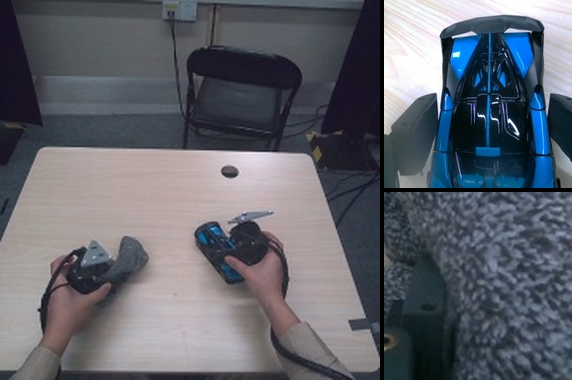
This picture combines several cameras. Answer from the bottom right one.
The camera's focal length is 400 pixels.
How far apart are point x=497, y=335 and point x=412, y=309 in real space, point to point? Report lengths in inches. Tell me briefly.
=> Around 0.7 in, point to point.
What distance is point x=497, y=335 from the camera at? Report lengths in inches. Tell me briefly.
=> Maybe 2.8 in.
Could you work out the distance between point x=397, y=284 and point x=467, y=216? Report lengths in inches. Tell me briefly.
=> Roughly 1.2 in.
